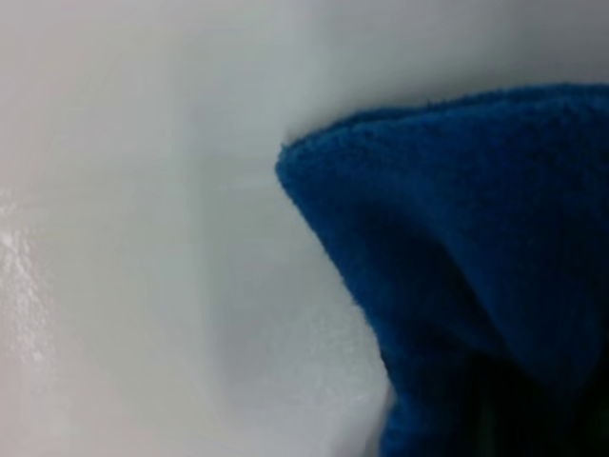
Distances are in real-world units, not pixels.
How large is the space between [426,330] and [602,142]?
0.161 ft

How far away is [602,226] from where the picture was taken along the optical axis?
11.2 cm

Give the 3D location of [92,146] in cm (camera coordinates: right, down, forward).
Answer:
(-4.4, -1.9, 12.5)

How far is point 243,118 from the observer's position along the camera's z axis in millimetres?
121

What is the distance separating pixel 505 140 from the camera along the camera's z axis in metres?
0.111

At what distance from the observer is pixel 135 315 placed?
13.7cm

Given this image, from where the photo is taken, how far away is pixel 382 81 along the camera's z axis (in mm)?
116

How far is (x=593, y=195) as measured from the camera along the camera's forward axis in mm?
111

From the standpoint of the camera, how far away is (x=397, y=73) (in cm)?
11.5

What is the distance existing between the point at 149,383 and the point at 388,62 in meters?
0.093

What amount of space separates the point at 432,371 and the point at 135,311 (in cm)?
6.9

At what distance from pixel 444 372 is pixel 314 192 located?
0.153ft

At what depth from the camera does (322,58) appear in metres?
0.115

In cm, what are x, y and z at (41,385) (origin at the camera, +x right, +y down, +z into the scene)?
(-6.4, 3.7, 14.4)

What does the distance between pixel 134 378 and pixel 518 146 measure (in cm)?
10.2

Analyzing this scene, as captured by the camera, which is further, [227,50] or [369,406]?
[369,406]

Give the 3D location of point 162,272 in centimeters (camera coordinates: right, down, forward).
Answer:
(-3.1, 0.9, 13.3)

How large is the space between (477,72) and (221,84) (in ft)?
0.168

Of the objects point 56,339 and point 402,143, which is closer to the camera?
point 402,143

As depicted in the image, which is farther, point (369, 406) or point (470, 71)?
point (369, 406)

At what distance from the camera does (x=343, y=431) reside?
0.142 metres
